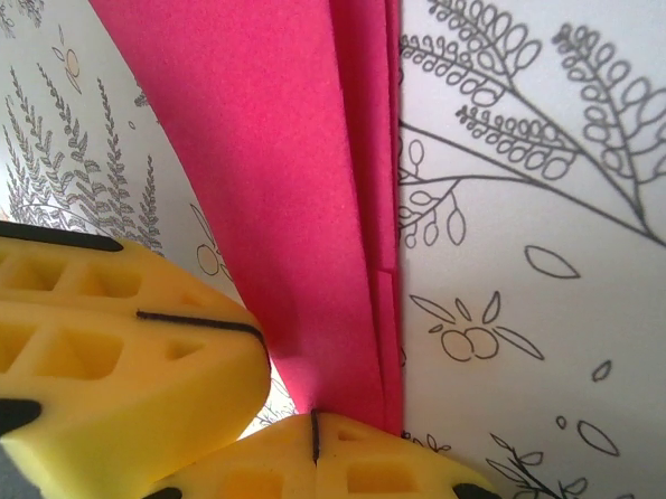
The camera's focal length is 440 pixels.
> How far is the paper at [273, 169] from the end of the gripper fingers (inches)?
Around 2.2 inches, I'd say.
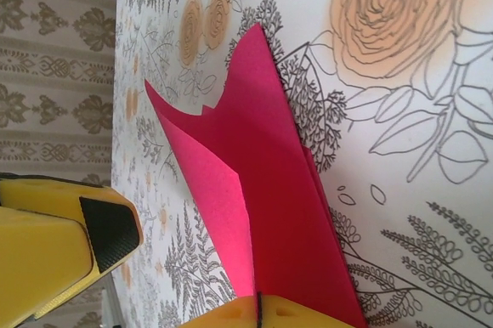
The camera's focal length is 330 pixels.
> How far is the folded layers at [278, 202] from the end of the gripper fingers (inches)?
Around 1.3 inches, I'd say.
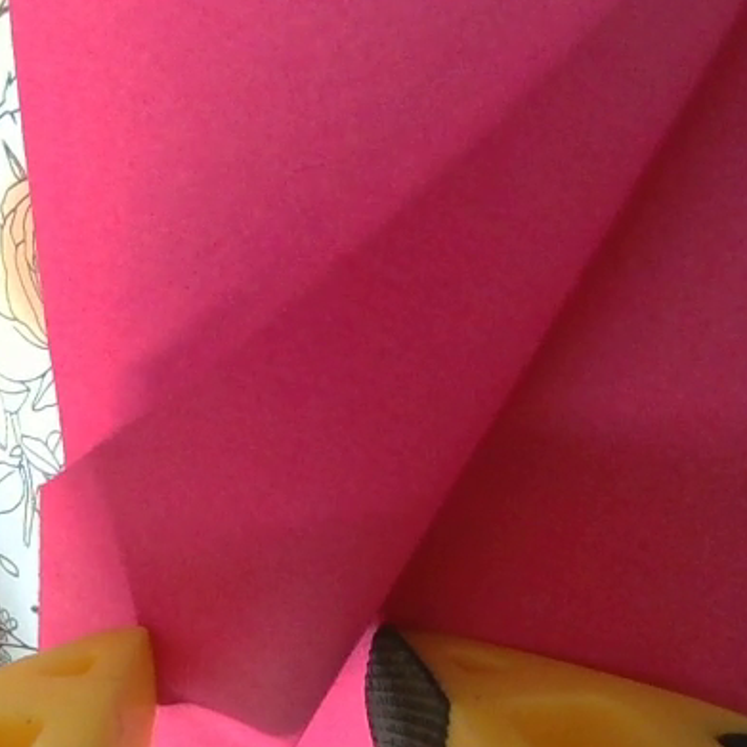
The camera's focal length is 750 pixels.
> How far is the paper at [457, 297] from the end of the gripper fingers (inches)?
Around 2.0 inches, I'd say.
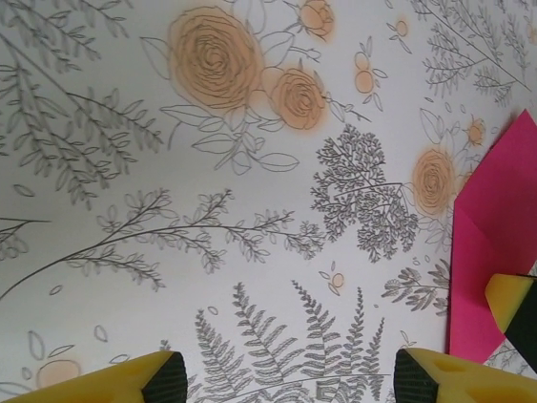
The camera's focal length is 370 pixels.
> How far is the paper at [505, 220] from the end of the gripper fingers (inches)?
Around 9.6 inches, I'd say.
